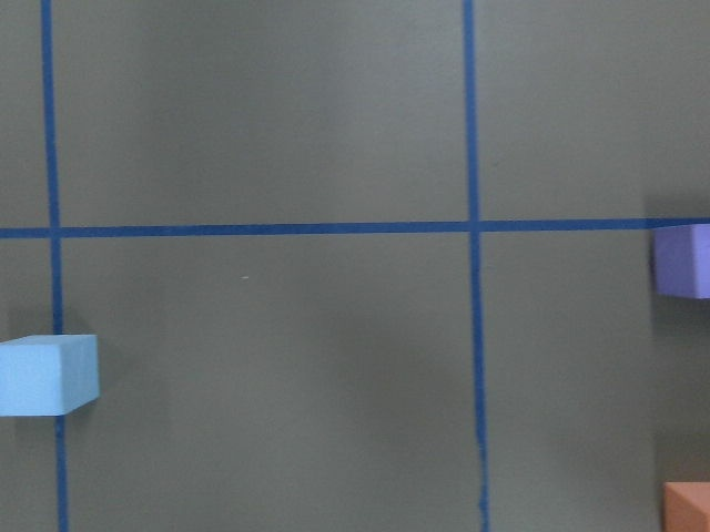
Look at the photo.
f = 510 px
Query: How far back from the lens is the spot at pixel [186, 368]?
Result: 0.494m
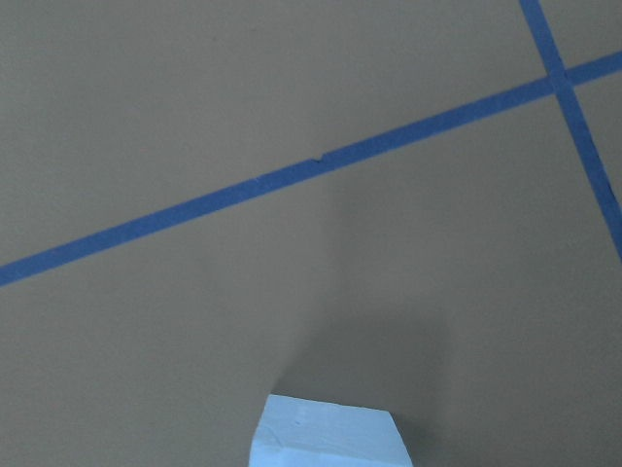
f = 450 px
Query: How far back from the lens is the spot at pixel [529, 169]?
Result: 0.237m
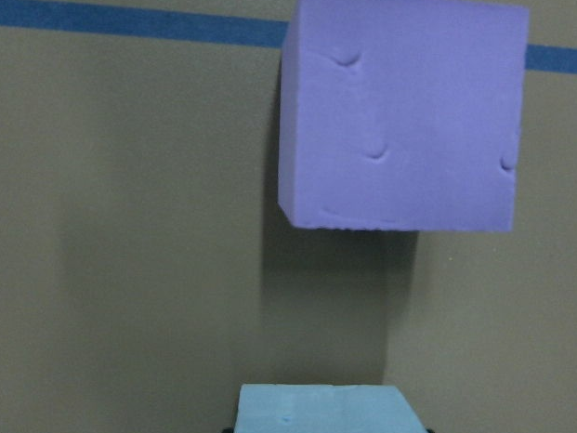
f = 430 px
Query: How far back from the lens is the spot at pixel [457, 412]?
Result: 0.190m
